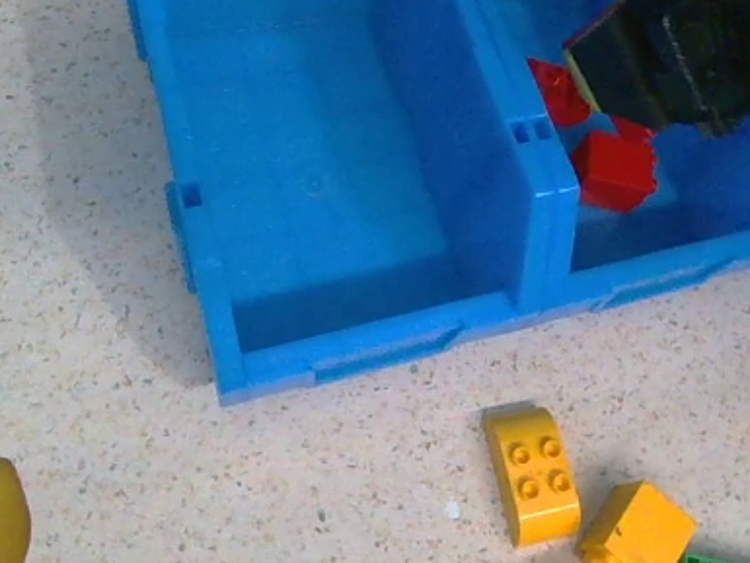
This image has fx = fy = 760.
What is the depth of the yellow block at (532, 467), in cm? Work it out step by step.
True size ~ 6.0 cm
Edge pixels: (519, 412), (549, 539)
Size in pixels = sqrt((549 - 519)**2 + (539 - 412)**2) = 130 px
Depth = focal length * true size / size in pixels = 760 * 6.0 / 130 = 35.1 cm
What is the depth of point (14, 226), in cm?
39.0
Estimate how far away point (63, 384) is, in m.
0.362
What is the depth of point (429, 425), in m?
0.383
